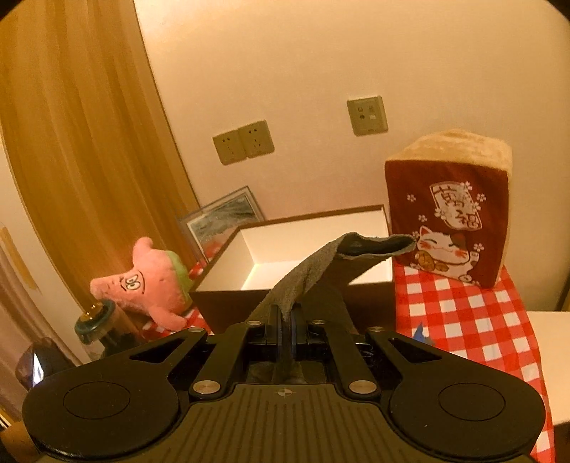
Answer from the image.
What's the length of the vector from the pink plush toy at x=150, y=281 to the grey-green sock at x=321, y=264? [centimetres]
Answer: I get 48.4cm.
What's the length of the vector from point x=216, y=216 to point x=486, y=351? [centimetres]
Answer: I get 66.4cm.
What's the length of the vector from point x=470, y=253 to the open brown box at x=235, y=303? [centimetres]
Answer: I get 40.4cm.
What's the length of the vector from point x=392, y=327 to point x=226, y=105? [centimetres]
Answer: I get 65.4cm.
What's the length of the vector from point x=228, y=42 to point x=82, y=344? [centimetres]
Answer: I get 76.4cm.
How far is point x=82, y=344 from me, looking through this camera? [centimetres]
Answer: Close to 35.3cm.
Estimate depth: the pink plush toy at x=150, y=281. [centimetres]
Answer: Roughly 50.8cm from the viewpoint.
